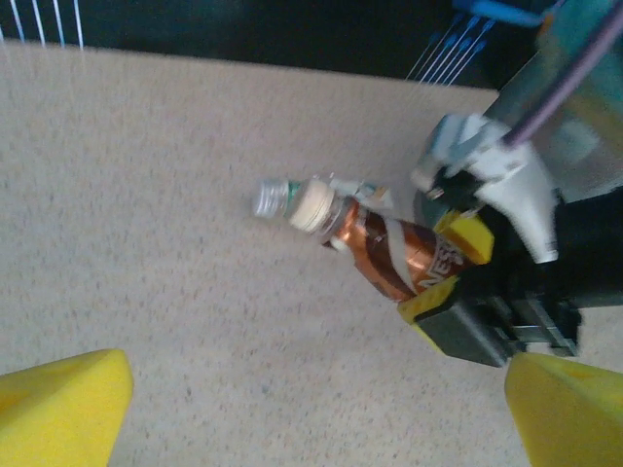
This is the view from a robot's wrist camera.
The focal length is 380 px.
Using depth, how far is point column 369, row 48 from point column 91, row 123? Reply in plain English.
Answer: About 41.0 centimetres, straight-line.
Using depth, how far is point column 111, row 279 from the brown bottle seen at column 384, row 255? Reply in plain English.
Answer: About 23.9 centimetres, straight-line.
Using depth, how far is point column 218, row 56 from point column 513, row 20? Reply in plain English.
Answer: About 49.7 centimetres, straight-line.
Using depth, how far is point column 430, row 24 from point column 73, row 19? Reply in plain English.
Answer: About 48.5 centimetres, straight-line.
Is the brown bottle seen at column 384, row 255 at less than 50 centimetres from the camera? Write 1 for yes and 0 for no.
Answer: 1
How far away from the viewer does point column 73, row 19 sit? Reply in plain English.
Answer: Looks like 41.0 centimetres.
